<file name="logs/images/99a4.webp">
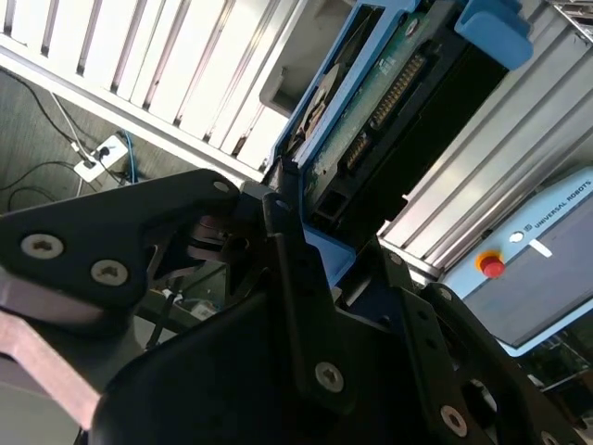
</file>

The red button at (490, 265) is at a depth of 49.5 cm.
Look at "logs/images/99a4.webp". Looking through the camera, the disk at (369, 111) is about 11.9 cm away.
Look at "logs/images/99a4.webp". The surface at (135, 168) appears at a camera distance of 140.2 cm.
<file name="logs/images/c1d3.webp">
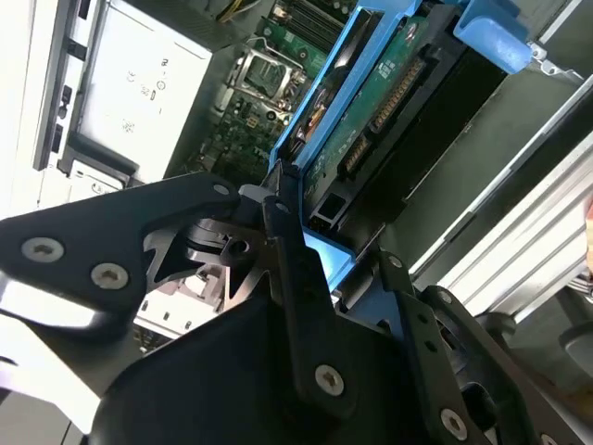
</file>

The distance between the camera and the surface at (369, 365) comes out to 7.9 cm.
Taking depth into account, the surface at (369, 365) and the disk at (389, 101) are 7.8 cm apart.
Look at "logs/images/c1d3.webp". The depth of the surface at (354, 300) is 12.4 cm.
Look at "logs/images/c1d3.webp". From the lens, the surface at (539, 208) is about 47.6 cm away.
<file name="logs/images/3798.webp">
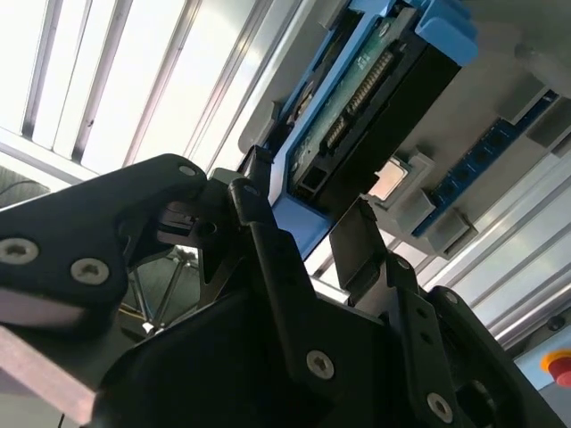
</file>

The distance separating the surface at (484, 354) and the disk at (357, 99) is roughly 8.3 cm.
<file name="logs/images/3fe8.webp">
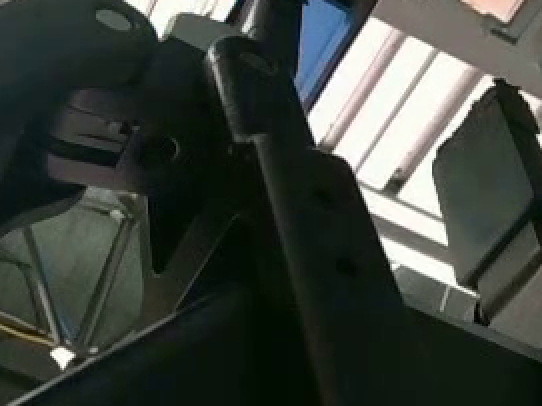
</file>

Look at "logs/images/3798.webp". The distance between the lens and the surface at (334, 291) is 36.3 cm.
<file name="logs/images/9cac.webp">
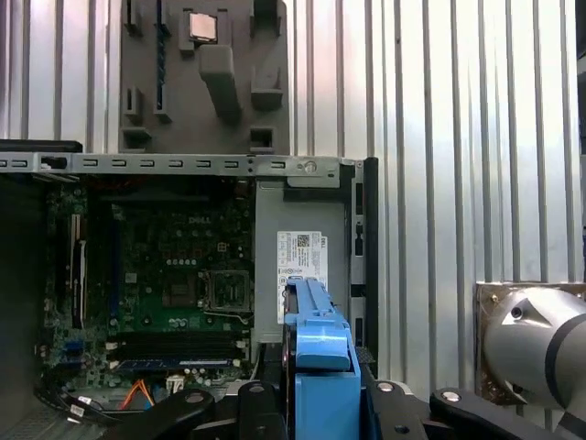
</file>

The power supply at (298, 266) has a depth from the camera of 30.8 cm.
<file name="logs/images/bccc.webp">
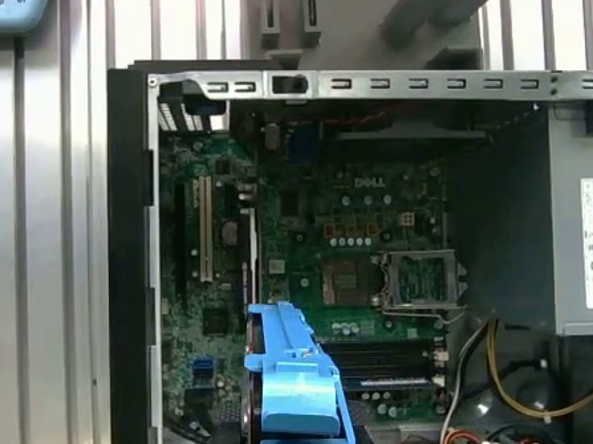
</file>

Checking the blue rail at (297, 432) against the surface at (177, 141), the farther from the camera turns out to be the surface at (177, 141).
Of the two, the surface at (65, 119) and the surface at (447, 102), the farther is the surface at (65, 119).
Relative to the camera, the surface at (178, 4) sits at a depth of 46.0 cm.
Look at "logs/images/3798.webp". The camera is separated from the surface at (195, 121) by 27.6 cm.
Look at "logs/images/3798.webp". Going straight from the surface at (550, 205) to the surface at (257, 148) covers 28.9 cm.
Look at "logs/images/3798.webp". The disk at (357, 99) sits 11.3 cm from the camera.
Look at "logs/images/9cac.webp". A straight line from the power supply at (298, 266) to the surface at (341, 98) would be 27.3 cm long.
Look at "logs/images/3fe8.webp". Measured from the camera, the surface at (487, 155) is 13.8 cm away.
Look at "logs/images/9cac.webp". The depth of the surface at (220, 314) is 42.9 cm.
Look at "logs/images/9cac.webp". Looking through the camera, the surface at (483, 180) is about 49.2 cm away.
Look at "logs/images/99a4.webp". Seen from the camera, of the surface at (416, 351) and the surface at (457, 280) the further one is the surface at (457, 280).
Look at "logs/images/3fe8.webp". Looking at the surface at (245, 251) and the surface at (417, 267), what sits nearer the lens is the surface at (245, 251).
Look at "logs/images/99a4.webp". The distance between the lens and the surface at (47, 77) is 42.5 cm.
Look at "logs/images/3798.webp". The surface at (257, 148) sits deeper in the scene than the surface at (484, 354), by 4.9 cm.
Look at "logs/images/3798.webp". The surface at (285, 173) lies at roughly 13.3 cm from the camera.
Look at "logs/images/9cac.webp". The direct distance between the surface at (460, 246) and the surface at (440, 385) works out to 18.6 cm.
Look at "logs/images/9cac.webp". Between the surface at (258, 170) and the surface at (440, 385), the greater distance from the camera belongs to the surface at (440, 385).
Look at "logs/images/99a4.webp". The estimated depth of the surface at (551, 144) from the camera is 45.7 cm.
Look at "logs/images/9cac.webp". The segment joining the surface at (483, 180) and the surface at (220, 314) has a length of 38.9 cm.
